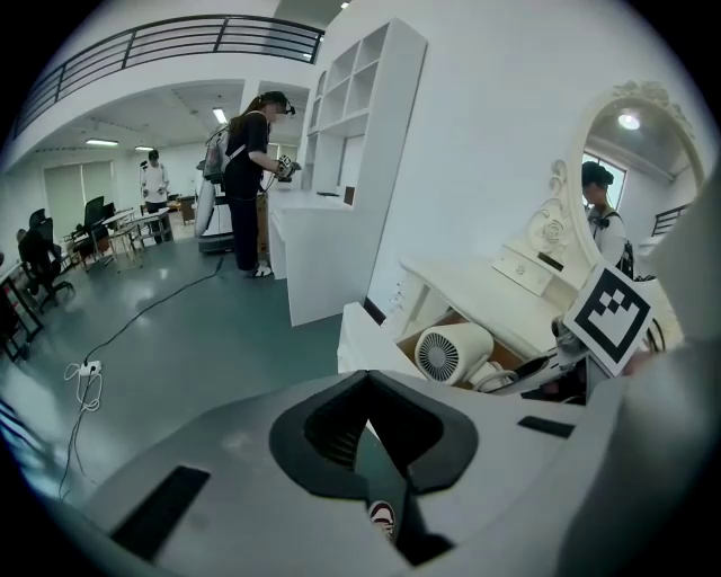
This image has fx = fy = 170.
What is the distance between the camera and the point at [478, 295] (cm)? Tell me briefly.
Seen from the camera, the point at [478, 295] lies at a depth of 28.8 cm.
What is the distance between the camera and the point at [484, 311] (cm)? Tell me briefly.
Seen from the camera, the point at [484, 311] lies at a depth of 24.6 cm.
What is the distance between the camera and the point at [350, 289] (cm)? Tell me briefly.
Seen from the camera, the point at [350, 289] lies at a depth of 117.1 cm.
